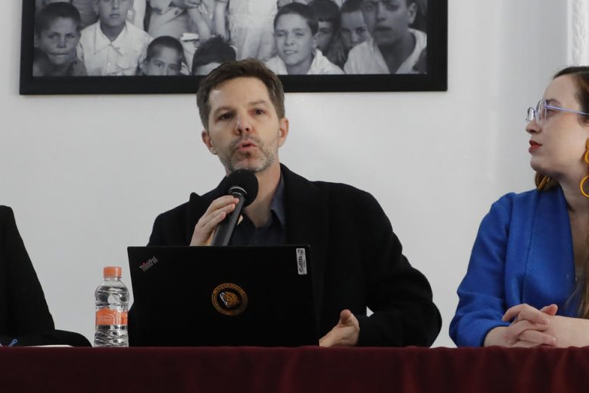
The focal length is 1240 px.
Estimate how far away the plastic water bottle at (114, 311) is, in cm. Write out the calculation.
Endpoints: (113, 266), (111, 346)
Real size: about 16.0 cm
Size in pixels = sqrt((113 - 111)^2 + (346 - 266)^2) = 80 px
Depth = focal length * real size / size in pixels = 1240 * 16.0 / 80 = 248.0 cm
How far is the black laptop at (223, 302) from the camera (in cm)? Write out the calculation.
Endpoints: (133, 295), (314, 296)
Real size: about 29.8 cm
Size in pixels = sqrt((314 - 133)^2 + (296 - 295)^2) = 181 px
Depth = focal length * real size / size in pixels = 1240 * 29.8 / 181 = 204.2 cm
